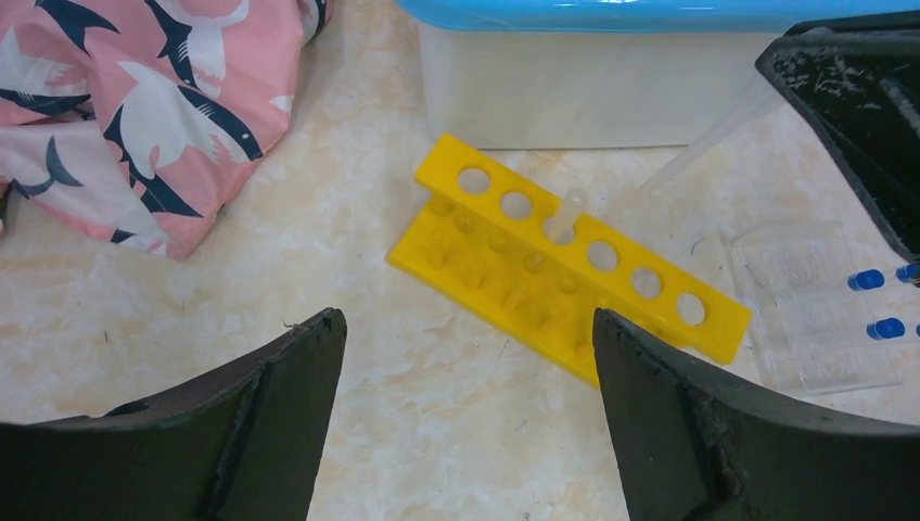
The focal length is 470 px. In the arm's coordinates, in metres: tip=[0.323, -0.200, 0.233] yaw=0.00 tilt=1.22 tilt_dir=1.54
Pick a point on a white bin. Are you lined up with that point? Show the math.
White bin: at (553, 73)
Where the gripper would land if lowered straight down: (443, 384)
Error right in the image ~ 0.064 m
Error up in the image ~ 0.184 m
Image right, in the arm's axes = (cos(yaw), sin(yaw)) = (cos(0.00), sin(0.00)) = (1.000, 0.000)
Image up, in the arm's axes = (-sin(yaw), cos(yaw)) = (0.000, 1.000)
Move = error right * image right + error up * image up = 0.064 * (1.000, 0.000) + 0.184 * (0.000, 1.000) = (0.064, 0.184) m
New position = tip + move = (0.323, -0.200) + (0.064, 0.184) = (0.387, -0.016) m
Length of the move = sqrt(0.064**2 + 0.184**2) = 0.195 m
Lined up (within 0.02 m)? 0.195 >= 0.02, so no
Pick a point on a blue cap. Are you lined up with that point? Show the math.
Blue cap: at (867, 279)
Where the gripper would land if lowered straight down: (443, 384)
Error right in the image ~ 0.282 m
Error up in the image ~ 0.062 m
Image right, in the arm's axes = (cos(yaw), sin(yaw)) = (cos(0.00), sin(0.00)) = (1.000, 0.000)
Image up, in the arm's axes = (-sin(yaw), cos(yaw)) = (0.000, 1.000)
Move = error right * image right + error up * image up = 0.282 * (1.000, 0.000) + 0.062 * (0.000, 1.000) = (0.282, 0.062) m
New position = tip + move = (0.323, -0.200) + (0.282, 0.062) = (0.605, -0.138) m
Length of the move = sqrt(0.282**2 + 0.062**2) = 0.289 m
Lined up (within 0.02 m)? 0.289 >= 0.02, so no
